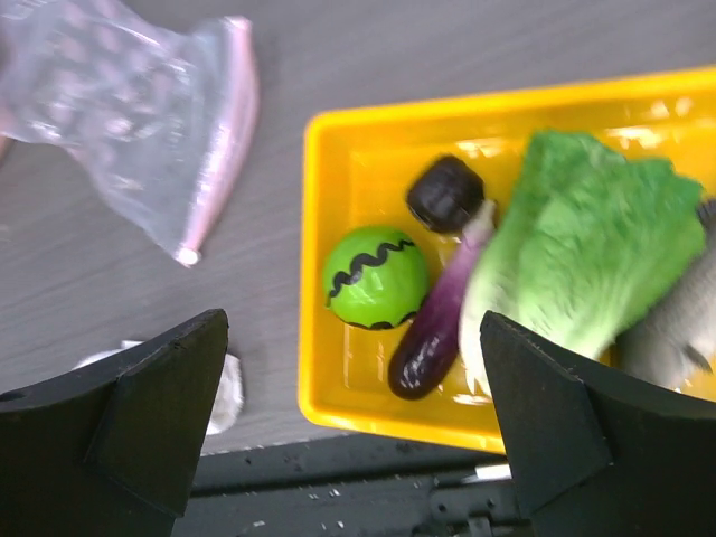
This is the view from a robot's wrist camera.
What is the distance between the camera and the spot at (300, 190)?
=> approximately 41.9 centimeters
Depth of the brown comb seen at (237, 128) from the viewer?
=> I can't tell, because I don't see any brown comb.
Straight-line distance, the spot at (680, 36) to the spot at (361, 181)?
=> approximately 26.0 centimeters
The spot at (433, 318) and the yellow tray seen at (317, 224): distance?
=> approximately 11.7 centimeters
